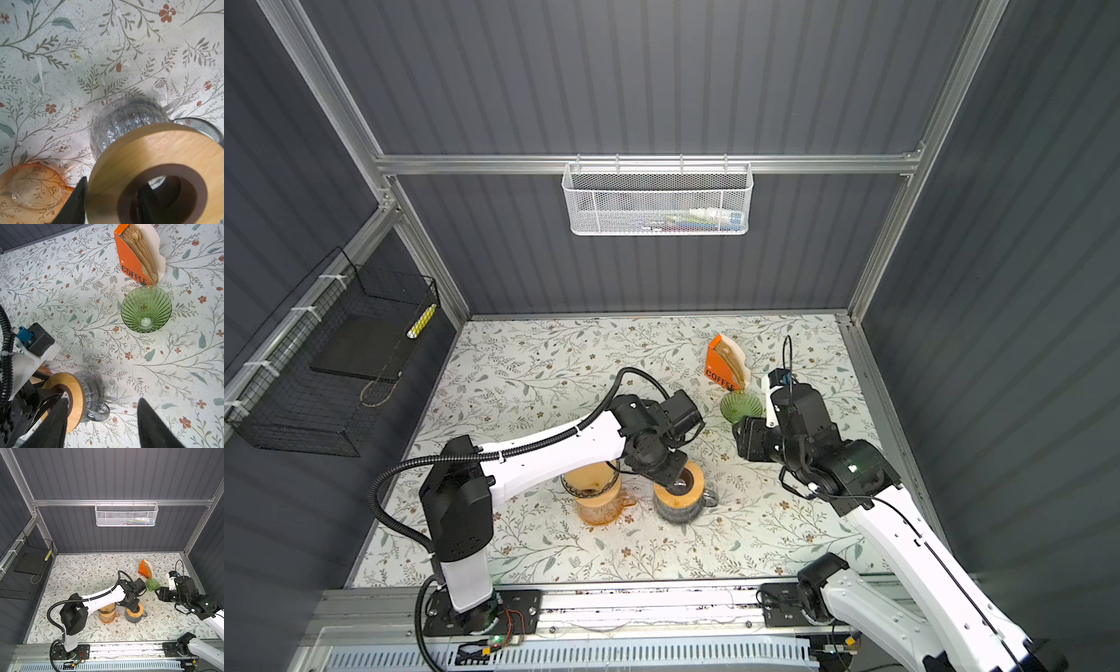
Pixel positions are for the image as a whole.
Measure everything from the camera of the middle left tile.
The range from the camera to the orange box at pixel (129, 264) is 0.32 meters.
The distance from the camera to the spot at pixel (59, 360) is 0.38 meters.
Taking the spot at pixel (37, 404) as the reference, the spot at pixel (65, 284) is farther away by 0.26 meters.
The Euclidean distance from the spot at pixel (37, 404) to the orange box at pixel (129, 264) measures 0.34 meters.
